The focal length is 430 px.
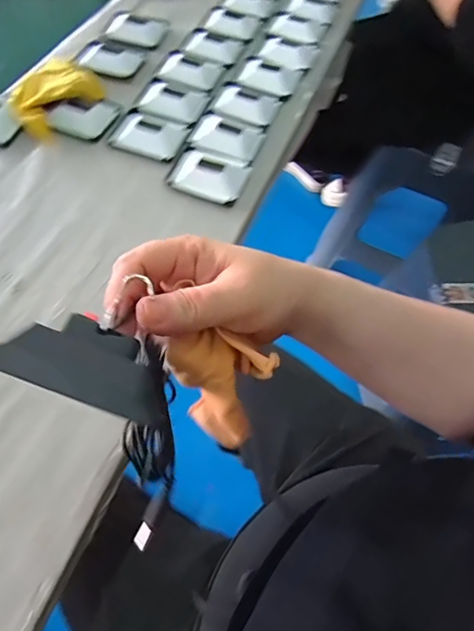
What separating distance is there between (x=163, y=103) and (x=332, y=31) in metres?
0.320

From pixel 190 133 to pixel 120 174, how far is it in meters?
0.107

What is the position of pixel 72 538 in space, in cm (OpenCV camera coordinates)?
(-11.9, 16.0, 31.1)

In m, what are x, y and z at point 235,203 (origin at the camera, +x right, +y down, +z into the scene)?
(-0.002, -0.120, 0.459)

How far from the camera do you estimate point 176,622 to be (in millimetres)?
379

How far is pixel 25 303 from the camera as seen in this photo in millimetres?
376

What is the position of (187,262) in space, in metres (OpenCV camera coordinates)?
(-0.026, -0.028, 0.225)

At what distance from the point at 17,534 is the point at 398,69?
95.4 centimetres

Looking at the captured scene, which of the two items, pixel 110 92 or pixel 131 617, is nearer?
pixel 131 617

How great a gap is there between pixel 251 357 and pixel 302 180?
4.792ft

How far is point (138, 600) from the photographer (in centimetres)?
39.5

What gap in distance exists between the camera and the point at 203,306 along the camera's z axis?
0.207 m

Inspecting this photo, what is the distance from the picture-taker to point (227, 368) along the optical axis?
0.230 metres

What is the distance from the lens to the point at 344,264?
4.383ft

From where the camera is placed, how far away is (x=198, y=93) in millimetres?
533

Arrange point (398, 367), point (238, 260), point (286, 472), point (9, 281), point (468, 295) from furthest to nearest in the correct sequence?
point (468, 295)
point (286, 472)
point (9, 281)
point (398, 367)
point (238, 260)

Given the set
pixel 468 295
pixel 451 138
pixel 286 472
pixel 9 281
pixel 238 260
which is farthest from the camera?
pixel 451 138

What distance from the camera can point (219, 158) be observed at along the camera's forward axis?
1.547 feet

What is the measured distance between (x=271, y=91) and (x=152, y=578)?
0.571 m

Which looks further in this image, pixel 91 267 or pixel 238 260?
pixel 91 267

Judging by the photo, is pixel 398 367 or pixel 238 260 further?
pixel 398 367

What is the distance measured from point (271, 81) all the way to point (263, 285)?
442mm

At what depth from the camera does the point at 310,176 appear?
1562mm
